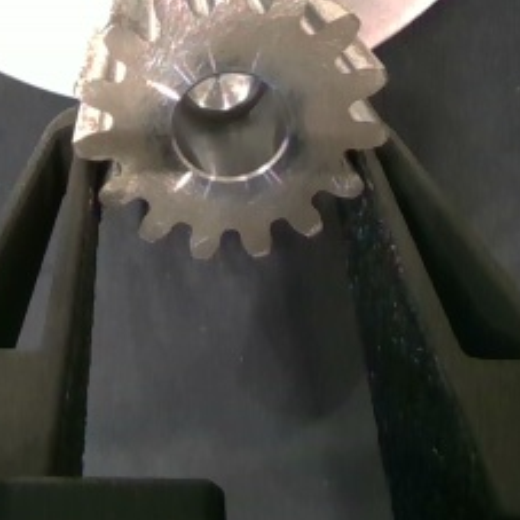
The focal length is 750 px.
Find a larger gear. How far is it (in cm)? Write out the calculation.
Position in the image: (232, 74)
Endpoints: (114, 0), (317, 192)
Apparent size = √((317 - 114)² + (192 - 0)²) = 279 px
Physical size ≈ 4.0 cm
Depth = focal length × physical size / apparent size = 750 × 4.0 / 279 = 10.8 cm
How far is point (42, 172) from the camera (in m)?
0.105
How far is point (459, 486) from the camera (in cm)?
7.1
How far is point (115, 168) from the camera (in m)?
0.108
